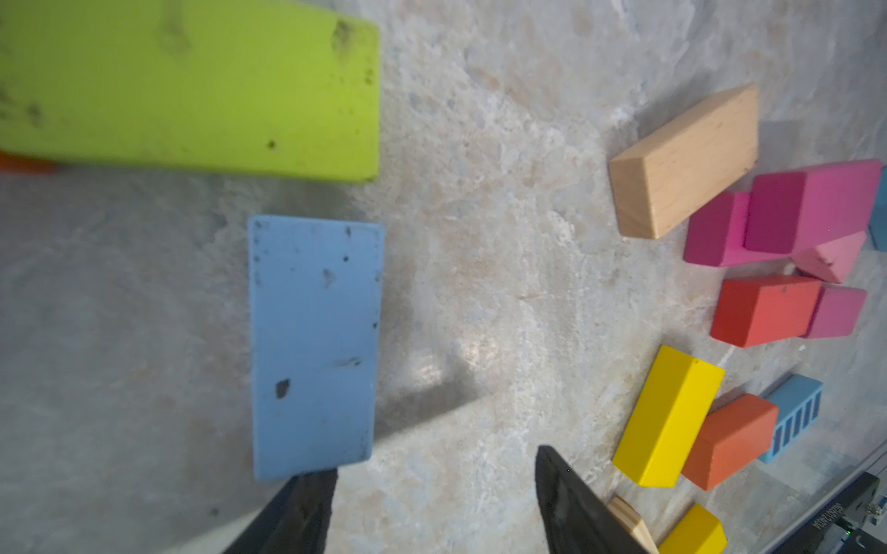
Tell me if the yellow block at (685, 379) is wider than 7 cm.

No

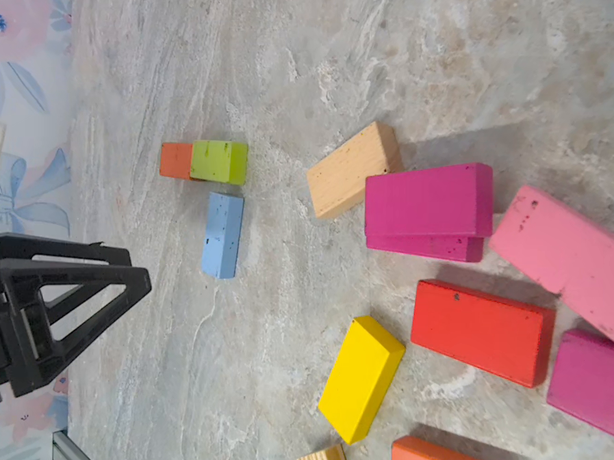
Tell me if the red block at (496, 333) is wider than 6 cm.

No

